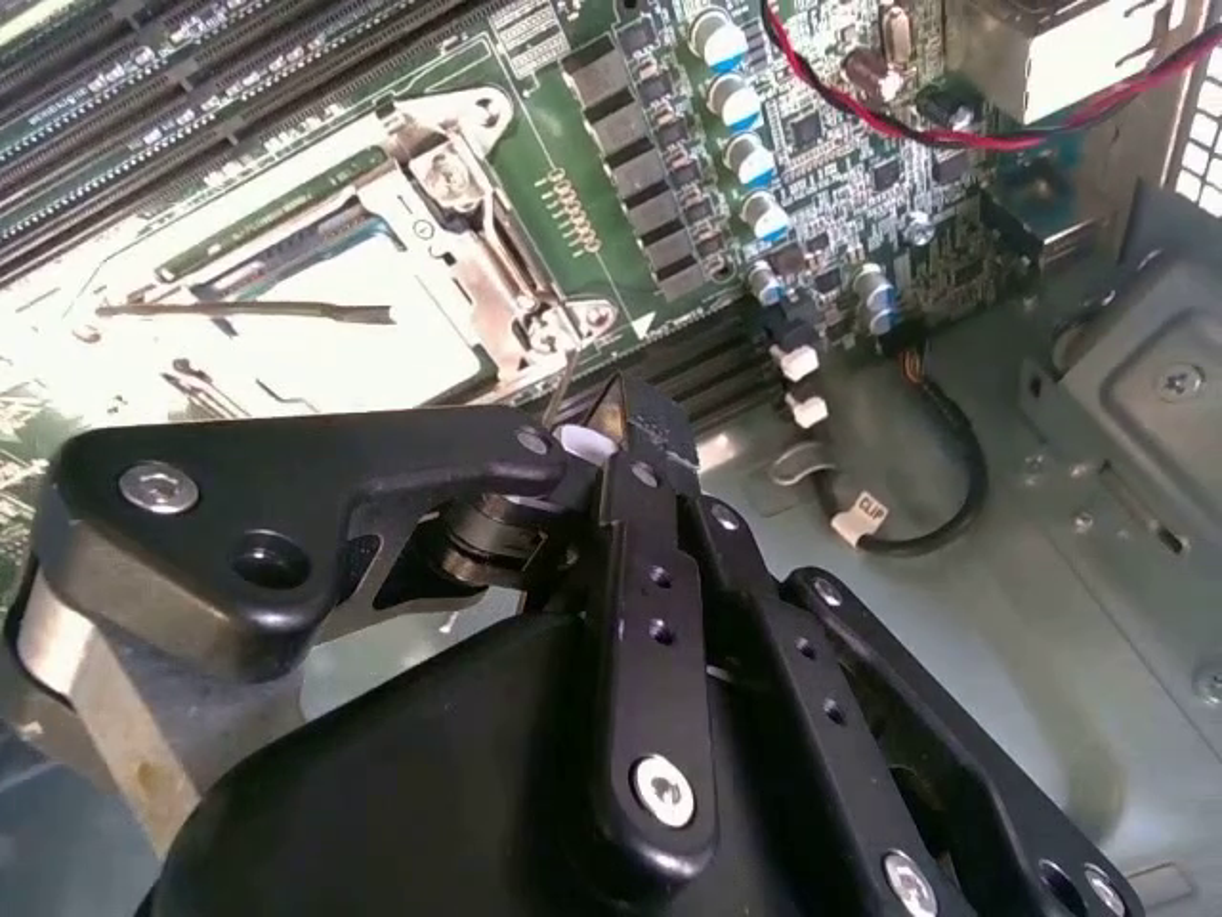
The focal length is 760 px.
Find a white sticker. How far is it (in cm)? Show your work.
Position in the image: (863, 516)
Opposite edges: (842, 537), (878, 500)
Size in the image = √((878 - 842)² + (537 - 500)²) = 52 px
True size ≈ 1.3 cm
Distance from the camera = focal length · true size / size in the image = 760 · 1.3 / 52 = 19.0 cm
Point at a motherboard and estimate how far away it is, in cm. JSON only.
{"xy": [277, 205], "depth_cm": 14.2}
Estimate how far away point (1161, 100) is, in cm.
14.1
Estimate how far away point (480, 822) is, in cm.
6.1
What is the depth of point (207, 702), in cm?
6.5
